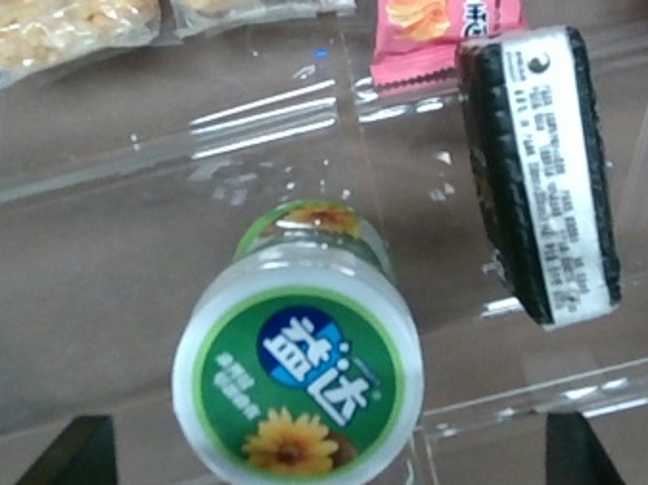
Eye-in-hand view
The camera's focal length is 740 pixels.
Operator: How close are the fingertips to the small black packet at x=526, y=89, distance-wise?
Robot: 8.8 cm.
